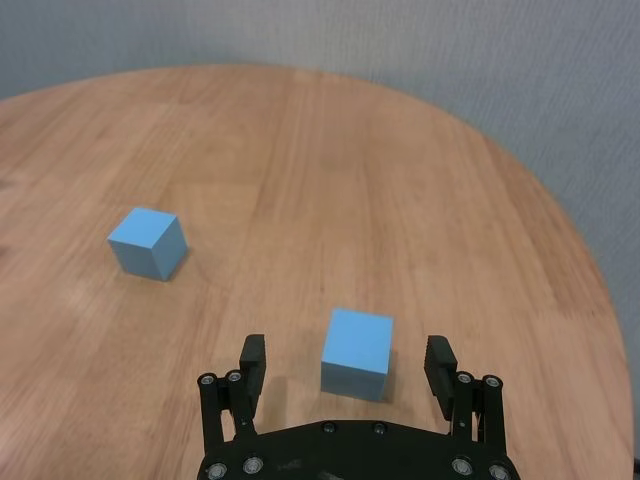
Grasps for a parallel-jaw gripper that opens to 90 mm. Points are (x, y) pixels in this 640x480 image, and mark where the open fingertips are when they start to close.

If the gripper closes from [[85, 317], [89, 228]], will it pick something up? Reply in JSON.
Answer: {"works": false, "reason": "misses"}

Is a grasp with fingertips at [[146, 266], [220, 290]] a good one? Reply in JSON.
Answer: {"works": false, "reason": "finger_hits_object"}

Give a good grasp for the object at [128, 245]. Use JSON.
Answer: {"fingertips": [[131, 300], [204, 223]]}

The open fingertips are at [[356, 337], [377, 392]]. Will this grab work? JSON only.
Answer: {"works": false, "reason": "too_narrow"}

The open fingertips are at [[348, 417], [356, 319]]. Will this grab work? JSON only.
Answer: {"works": true}

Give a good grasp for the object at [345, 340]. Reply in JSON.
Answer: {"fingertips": [[304, 353], [407, 373]]}

